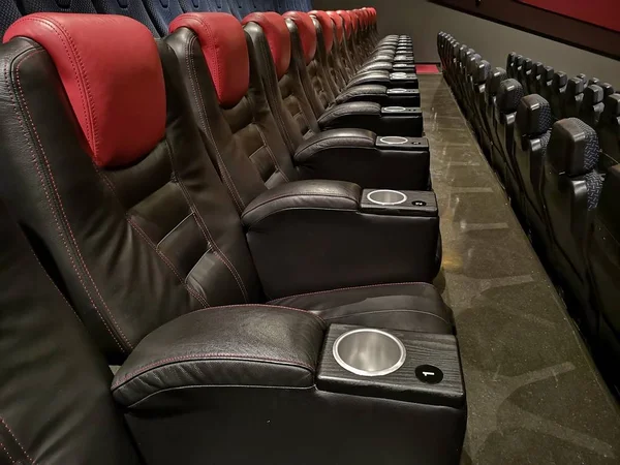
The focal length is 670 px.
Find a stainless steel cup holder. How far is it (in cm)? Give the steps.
Pixel: (369, 352)
Edge pixels: (334, 348), (406, 355)
Apparent span = sqrt((406 - 334)^2 + (355 - 348)^2) = 72 px
Actual span ≈ 11.3 cm
Distance = focal length * actual span / apparent span = 670 * 11.3 / 72 = 105.2 cm
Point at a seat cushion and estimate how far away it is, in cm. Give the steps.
Pixel: (379, 307)
Edge pixels: (268, 303), (450, 311)
Apparent span = sqrt((450 - 268)^2 + (311 - 303)^2) = 182 px
Actual span ≈ 39.1 cm
Distance = focal length * actual span / apparent span = 670 * 39.1 / 182 = 143.9 cm
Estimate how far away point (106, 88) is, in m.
1.087
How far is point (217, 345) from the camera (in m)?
1.033
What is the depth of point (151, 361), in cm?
103.9
